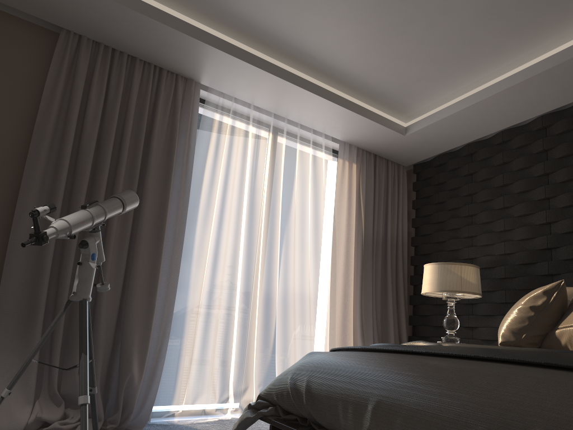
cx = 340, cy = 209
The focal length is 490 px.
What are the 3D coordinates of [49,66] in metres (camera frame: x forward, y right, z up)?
(3.25, -1.92, 0.95)

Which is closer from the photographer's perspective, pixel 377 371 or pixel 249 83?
pixel 377 371

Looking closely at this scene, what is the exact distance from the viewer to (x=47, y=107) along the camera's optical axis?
123 inches

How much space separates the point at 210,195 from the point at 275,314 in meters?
1.09

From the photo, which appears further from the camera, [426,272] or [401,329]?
[401,329]

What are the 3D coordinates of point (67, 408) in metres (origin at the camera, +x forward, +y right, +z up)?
(2.90, -1.61, -1.17)

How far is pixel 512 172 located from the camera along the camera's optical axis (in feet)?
13.7

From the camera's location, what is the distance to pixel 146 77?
3605 millimetres

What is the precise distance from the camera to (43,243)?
2236mm

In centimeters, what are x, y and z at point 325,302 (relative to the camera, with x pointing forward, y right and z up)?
(444, -13, -83)

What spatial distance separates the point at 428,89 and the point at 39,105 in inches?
112

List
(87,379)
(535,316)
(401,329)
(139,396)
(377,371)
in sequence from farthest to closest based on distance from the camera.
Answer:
(401,329) → (139,396) → (535,316) → (87,379) → (377,371)

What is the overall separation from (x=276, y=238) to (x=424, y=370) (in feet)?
8.58

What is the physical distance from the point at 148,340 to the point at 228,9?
2.22m

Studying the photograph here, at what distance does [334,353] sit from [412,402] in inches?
31.1

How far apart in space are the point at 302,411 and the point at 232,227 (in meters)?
2.09

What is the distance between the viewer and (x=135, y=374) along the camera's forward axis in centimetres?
304

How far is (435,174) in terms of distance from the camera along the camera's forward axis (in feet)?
16.5

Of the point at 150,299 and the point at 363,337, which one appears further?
the point at 363,337

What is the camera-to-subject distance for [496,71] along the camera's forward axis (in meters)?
3.77

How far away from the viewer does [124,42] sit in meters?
3.38

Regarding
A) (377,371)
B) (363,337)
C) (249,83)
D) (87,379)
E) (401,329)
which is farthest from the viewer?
(401,329)

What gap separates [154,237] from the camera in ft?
11.1
